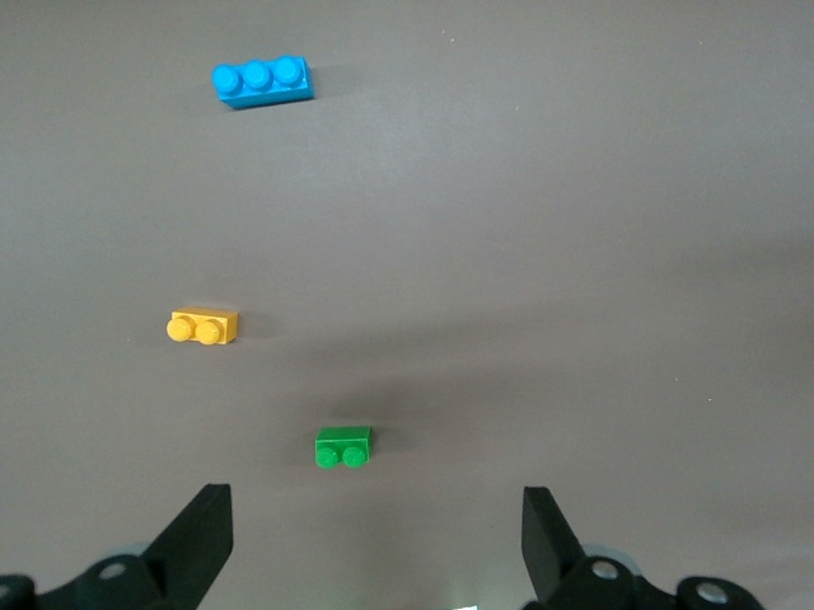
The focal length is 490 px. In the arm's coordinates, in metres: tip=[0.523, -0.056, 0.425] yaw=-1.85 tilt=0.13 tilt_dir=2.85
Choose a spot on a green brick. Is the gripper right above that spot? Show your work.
Green brick: pixel (349, 445)
Where the gripper would land: (402, 285)
Gap right in the image ≈ -0.067 m
Gap up in the image ≈ -0.183 m
Image right, in the arm's axes = (cos(yaw), sin(yaw)) = (cos(-1.85), sin(-1.85)) = (-0.276, -0.961)
Image up, in the arm's axes = (-sin(yaw), cos(yaw)) = (0.961, -0.276)
Move = gap right × image right + gap up × image up = -0.067 × (-0.276, -0.961) + (-0.183) × (0.961, -0.276) = (-0.157, 0.115) m
New position = tip + move = (0.523, -0.056) + (-0.157, 0.115) = (0.366, 0.059) m
Distance to move = √((-0.157)² + 0.115²) = 0.195 m
Lined up (within 0.02 m)? 0.195 ≥ 0.02, so no
